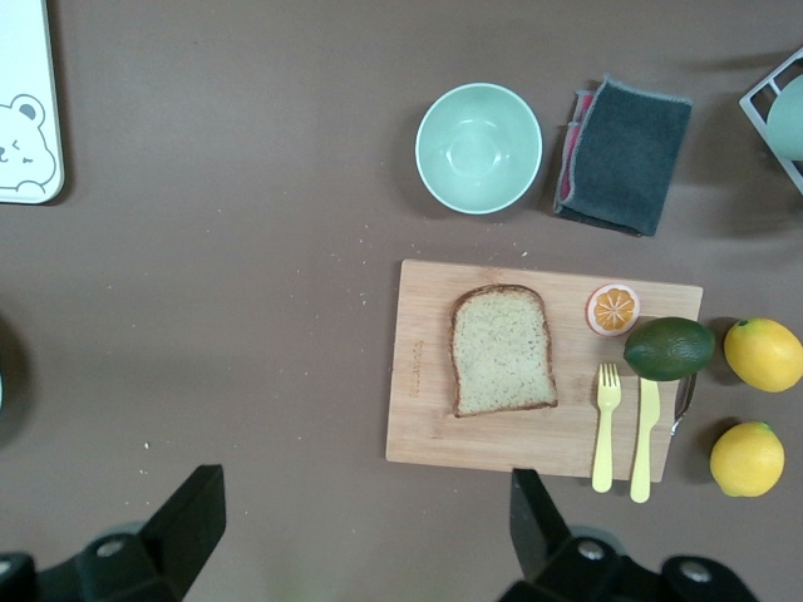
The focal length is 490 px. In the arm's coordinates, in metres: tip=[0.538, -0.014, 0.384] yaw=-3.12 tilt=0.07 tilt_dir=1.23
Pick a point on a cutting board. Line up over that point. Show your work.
Cutting board: at (553, 439)
Spot straight below the gripper: (400, 295)
Error right in the picture: about 0.176 m
Error up in the picture: about -0.171 m
Picture right, in the arm's axes = (cos(yaw), sin(yaw)) = (cos(-3.12), sin(-3.12)) = (-1.000, -0.022)
Picture up, in the arm's axes = (-sin(yaw), cos(yaw)) = (0.022, -1.000)
Move = error right * picture right + error up * picture up = 0.176 * (-1.000, -0.022) + (-0.171) * (0.022, -1.000) = (-0.180, 0.167) m
Goal = tip + move = (0.538, -0.014) + (-0.180, 0.167) = (0.358, 0.153) m
Length of the move = sqrt((-0.180)^2 + 0.167^2) = 0.246 m
Lined up before moving (within 0.02 m)? 0.246 >= 0.02, so no
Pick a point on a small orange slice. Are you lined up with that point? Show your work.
Small orange slice: at (611, 310)
Spot straight below the gripper: (400, 295)
Error right in the picture: about 0.229 m
Error up in the picture: about -0.016 m
Picture right, in the arm's axes = (cos(yaw), sin(yaw)) = (cos(-3.12), sin(-3.12)) = (-1.000, -0.022)
Picture up, in the arm's axes = (-sin(yaw), cos(yaw)) = (0.022, -1.000)
Move = error right * picture right + error up * picture up = 0.229 * (-1.000, -0.022) + (-0.016) * (0.022, -1.000) = (-0.229, 0.011) m
Goal = tip + move = (0.538, -0.014) + (-0.229, 0.011) = (0.309, -0.003) m
Length of the move = sqrt((-0.229)^2 + 0.011^2) = 0.229 m
Lined up (within 0.02 m)? 0.229 >= 0.02, so no
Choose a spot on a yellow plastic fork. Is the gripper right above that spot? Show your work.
Yellow plastic fork: at (609, 389)
Spot straight below the gripper: (400, 295)
Error right in the picture: about 0.231 m
Error up in the picture: about -0.104 m
Picture right, in the arm's axes = (cos(yaw), sin(yaw)) = (cos(-3.12), sin(-3.12)) = (-1.000, -0.022)
Picture up, in the arm's axes = (-sin(yaw), cos(yaw)) = (0.022, -1.000)
Move = error right * picture right + error up * picture up = 0.231 * (-1.000, -0.022) + (-0.104) * (0.022, -1.000) = (-0.233, 0.099) m
Goal = tip + move = (0.538, -0.014) + (-0.233, 0.099) = (0.305, 0.085) m
Length of the move = sqrt((-0.233)^2 + 0.099^2) = 0.253 m
Lined up (within 0.02 m)? 0.253 >= 0.02, so no
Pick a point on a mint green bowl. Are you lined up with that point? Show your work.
Mint green bowl: at (478, 141)
Spot straight below the gripper: (400, 295)
Error right in the picture: about 0.082 m
Error up in the picture: about 0.161 m
Picture right, in the arm's axes = (cos(yaw), sin(yaw)) = (cos(-3.12), sin(-3.12)) = (-1.000, -0.022)
Picture up, in the arm's axes = (-sin(yaw), cos(yaw)) = (0.022, -1.000)
Move = error right * picture right + error up * picture up = 0.082 * (-1.000, -0.022) + 0.161 * (0.022, -1.000) = (-0.078, -0.163) m
Goal = tip + move = (0.538, -0.014) + (-0.078, -0.163) = (0.460, -0.177) m
Length of the move = sqrt((-0.078)^2 + (-0.163)^2) = 0.181 m
Lined up (within 0.02 m)? 0.181 >= 0.02, so no
